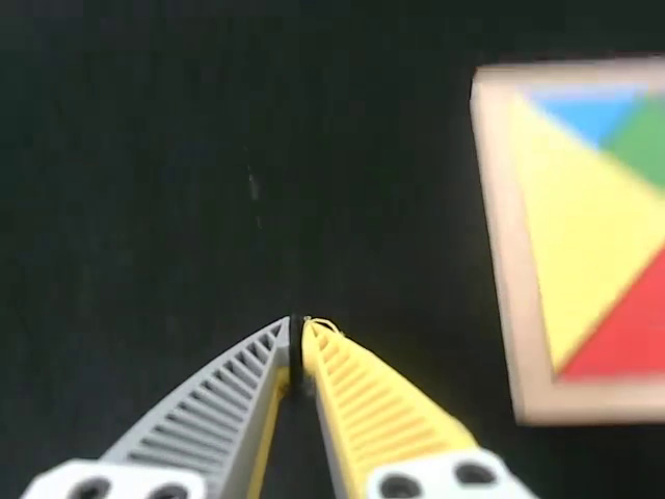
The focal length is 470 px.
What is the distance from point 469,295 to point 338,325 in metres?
0.042

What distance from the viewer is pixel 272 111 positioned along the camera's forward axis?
6.61 inches

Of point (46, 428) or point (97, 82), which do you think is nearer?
point (46, 428)

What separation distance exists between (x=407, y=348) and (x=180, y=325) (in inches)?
2.83

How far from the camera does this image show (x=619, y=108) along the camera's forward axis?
0.513 ft

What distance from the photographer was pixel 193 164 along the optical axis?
0.540ft

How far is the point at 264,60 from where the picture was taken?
6.84 inches

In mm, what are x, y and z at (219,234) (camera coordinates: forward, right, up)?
(157, -34, 3)

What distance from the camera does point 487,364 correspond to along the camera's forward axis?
0.468 feet

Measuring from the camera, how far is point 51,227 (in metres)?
0.162

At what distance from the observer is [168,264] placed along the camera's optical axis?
156mm

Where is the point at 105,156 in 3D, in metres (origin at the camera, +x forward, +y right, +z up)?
(0.168, -0.076, 0.031)

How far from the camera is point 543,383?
0.456ft

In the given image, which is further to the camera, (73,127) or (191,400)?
(73,127)

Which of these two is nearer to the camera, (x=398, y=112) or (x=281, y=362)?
(x=281, y=362)

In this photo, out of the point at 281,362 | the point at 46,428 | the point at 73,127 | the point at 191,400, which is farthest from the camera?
the point at 73,127

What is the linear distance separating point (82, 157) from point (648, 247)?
0.189 meters

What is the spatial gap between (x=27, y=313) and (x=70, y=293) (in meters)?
0.015

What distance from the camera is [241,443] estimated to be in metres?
0.084

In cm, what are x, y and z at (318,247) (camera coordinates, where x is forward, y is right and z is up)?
(15.4, -0.1, -0.2)

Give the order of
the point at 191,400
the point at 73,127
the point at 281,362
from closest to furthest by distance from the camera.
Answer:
the point at 191,400 < the point at 281,362 < the point at 73,127

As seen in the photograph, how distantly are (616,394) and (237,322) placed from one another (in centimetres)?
11.5
